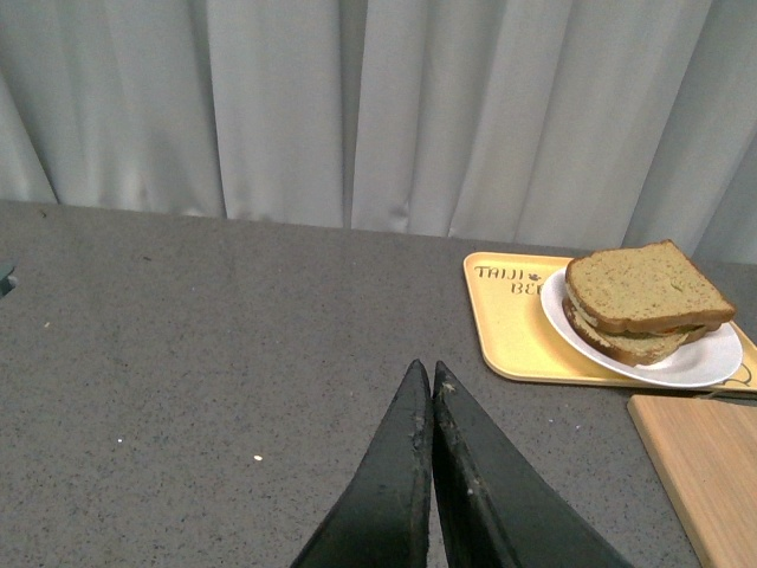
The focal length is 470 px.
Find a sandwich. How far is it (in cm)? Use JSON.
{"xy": [642, 302], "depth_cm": 47.7}
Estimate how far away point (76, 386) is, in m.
0.427
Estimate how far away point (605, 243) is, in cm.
69.3
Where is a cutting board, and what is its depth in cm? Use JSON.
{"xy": [700, 443], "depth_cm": 40.3}
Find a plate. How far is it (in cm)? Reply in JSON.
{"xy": [707, 361], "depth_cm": 47.1}
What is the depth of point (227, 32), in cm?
54.6
